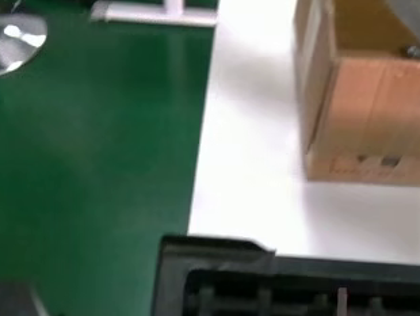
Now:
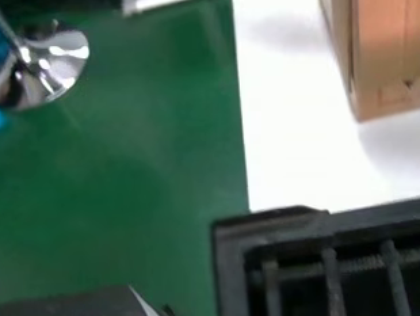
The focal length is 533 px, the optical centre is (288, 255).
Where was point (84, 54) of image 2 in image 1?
[38, 43]
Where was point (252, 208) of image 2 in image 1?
[190, 235]
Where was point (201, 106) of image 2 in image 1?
[146, 126]
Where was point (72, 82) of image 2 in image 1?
[17, 65]
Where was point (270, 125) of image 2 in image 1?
[224, 161]
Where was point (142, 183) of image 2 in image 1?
[67, 185]
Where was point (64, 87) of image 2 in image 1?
[7, 68]
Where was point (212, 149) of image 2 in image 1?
[147, 170]
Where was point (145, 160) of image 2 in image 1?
[75, 163]
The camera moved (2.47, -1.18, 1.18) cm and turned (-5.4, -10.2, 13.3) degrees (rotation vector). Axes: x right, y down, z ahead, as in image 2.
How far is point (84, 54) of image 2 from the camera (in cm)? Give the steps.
Match in image 1: (38, 43)
Lens distortion: small
With the camera's turn undone = (38, 43) rotated by (5.4, 10.2, -13.3) degrees = (93, 52)
Shift in x = 93 − 84 = 9 px, too small to triangulate
Depth ≈ 170.2 cm
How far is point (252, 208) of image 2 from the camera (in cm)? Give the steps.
Match in image 1: (190, 235)
Lens distortion: small
With the camera's turn undone = (190, 235) rotated by (5.4, 10.2, -13.3) degrees = (277, 197)
Shift in x = 277 − 252 = 25 px
Pixels from centre = 277 − 288 = -11 px
Depth = (focal length × move right − pixels from centre × move ahead) / shift = (533 × 2.47 − (-11) × 1.18) / 25 = (1316.51 − (-12.98)) / 25 = 1329.49 / 25 = 53.2 cm
